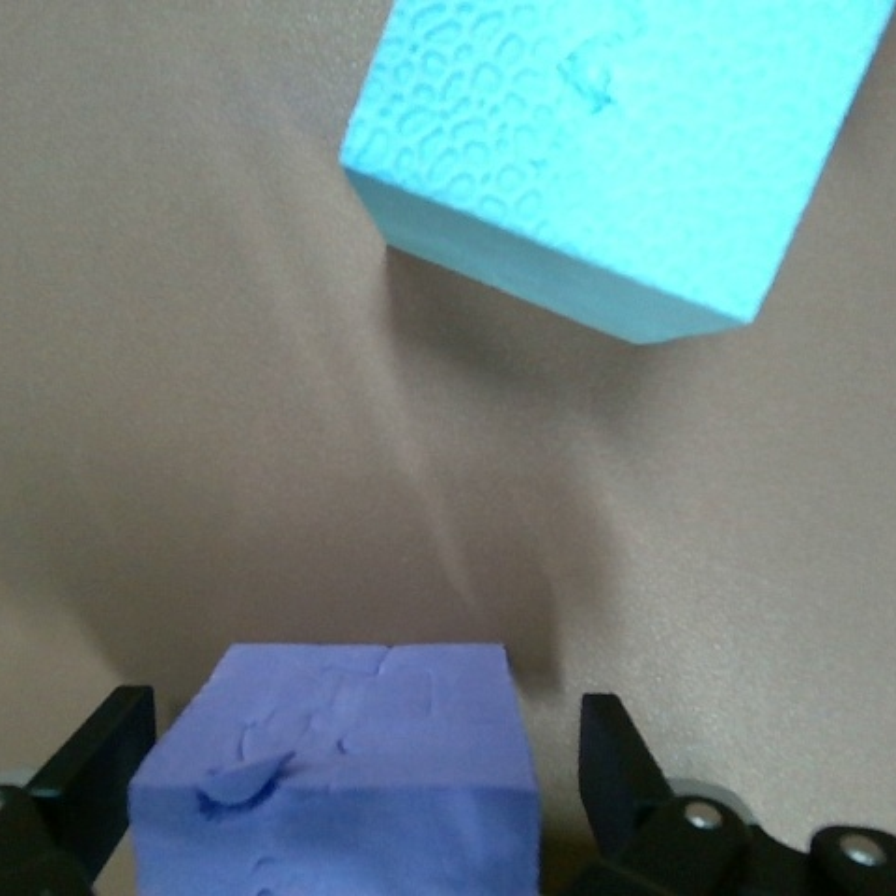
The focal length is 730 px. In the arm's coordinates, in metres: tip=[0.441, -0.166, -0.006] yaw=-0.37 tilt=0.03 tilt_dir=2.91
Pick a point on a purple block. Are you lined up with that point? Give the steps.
Purple block: pixel (336, 768)
Going straight down, the gripper lands at: (370, 724)
Offset right in the image ≈ 0.001 m
Offset up in the image ≈ 0.020 m (as if seen from straight overhead; perspective puts the point's pixel below the landing spot)
Image right, in the arm's axes = (cos(yaw), sin(yaw)) = (cos(-0.37), sin(-0.37)) = (0.932, -0.362)
Image up, in the arm's axes = (-sin(yaw), cos(yaw)) = (0.362, 0.932)
Move = offset right × image right + offset up × image up = 0.001 × (0.932, -0.362) + 0.020 × (0.362, 0.932) = (0.008, 0.018) m
Goal = tip + move = (0.441, -0.166) + (0.008, 0.018) = (0.449, -0.148) m
Distance to move = √(0.008² + 0.018²) = 0.01970 m
Lined up (within 0.02 m)? 0.01970 < 0.02, so yes
